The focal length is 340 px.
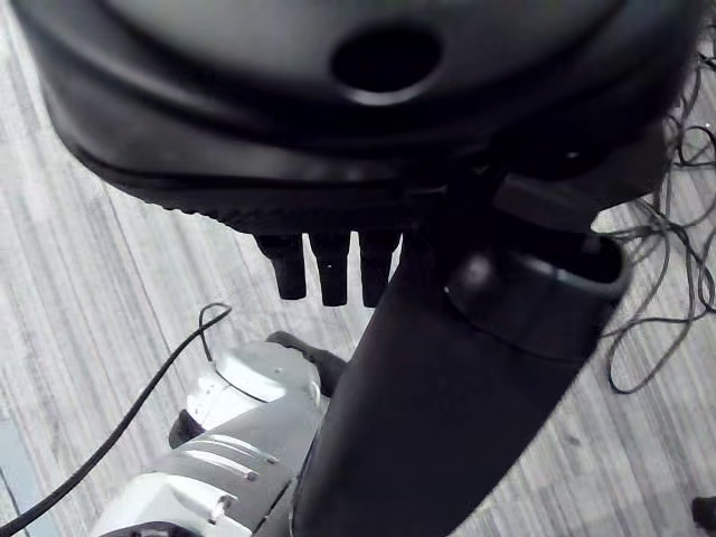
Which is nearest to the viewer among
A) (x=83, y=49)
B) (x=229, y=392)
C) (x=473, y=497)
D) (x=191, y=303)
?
(x=83, y=49)

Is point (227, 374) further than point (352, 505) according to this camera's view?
Yes

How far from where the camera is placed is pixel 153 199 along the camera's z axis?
6.9 centimetres

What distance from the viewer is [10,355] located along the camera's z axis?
0.617 metres

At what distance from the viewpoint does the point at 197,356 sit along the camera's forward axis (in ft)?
2.086

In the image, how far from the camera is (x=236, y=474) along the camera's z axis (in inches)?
7.10

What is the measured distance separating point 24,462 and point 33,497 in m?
0.071

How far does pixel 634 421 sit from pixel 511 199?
0.852 metres

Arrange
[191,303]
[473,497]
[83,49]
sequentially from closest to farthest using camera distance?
[83,49] < [473,497] < [191,303]

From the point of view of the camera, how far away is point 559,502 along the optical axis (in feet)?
2.239

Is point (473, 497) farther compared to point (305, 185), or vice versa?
point (473, 497)

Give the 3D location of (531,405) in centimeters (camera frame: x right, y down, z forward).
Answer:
(3.4, 2.7, 7.3)

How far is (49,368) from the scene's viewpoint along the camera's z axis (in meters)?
0.622

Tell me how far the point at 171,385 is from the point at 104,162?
0.698m

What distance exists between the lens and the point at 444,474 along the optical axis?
0.087 meters

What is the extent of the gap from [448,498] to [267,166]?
93mm

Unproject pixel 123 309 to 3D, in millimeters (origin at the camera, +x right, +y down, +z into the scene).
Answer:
(-464, 49, 625)

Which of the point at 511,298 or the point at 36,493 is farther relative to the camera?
the point at 36,493

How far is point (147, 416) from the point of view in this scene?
2.093 feet

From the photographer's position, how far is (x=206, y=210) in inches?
2.67

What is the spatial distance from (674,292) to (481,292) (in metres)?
0.842

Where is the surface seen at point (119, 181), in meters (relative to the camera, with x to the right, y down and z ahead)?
(-0.050, -0.020, 0.066)

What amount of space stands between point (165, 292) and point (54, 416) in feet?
1.038
